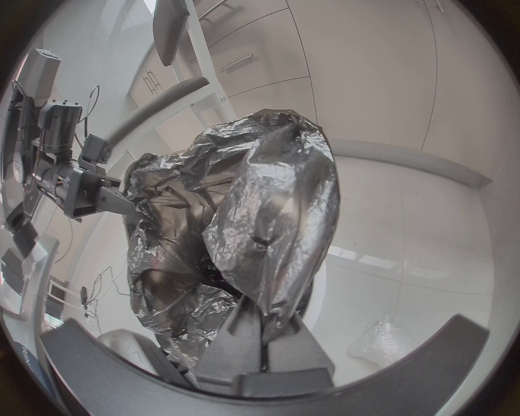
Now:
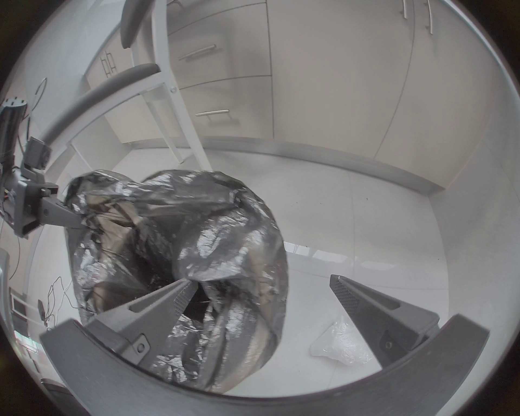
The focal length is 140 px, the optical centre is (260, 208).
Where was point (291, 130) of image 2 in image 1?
[336, 127]
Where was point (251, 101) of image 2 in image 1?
[294, 102]
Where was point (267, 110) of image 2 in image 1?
[310, 109]
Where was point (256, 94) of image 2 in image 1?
[297, 95]
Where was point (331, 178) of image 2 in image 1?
[380, 173]
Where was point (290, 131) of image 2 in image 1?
[335, 128]
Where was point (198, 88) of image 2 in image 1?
[242, 96]
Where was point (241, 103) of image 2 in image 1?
[284, 105]
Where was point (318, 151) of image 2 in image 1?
[365, 146]
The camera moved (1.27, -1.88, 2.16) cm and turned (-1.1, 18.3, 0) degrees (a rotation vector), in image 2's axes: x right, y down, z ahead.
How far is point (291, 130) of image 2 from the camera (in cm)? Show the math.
In image 1: (336, 127)
Lens distortion: too large to triangulate
Depth by eye ≈ 44.2 cm
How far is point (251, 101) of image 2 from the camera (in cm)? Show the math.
In image 1: (294, 102)
Lens distortion: too large to triangulate
Depth by eye ≈ 39.4 cm
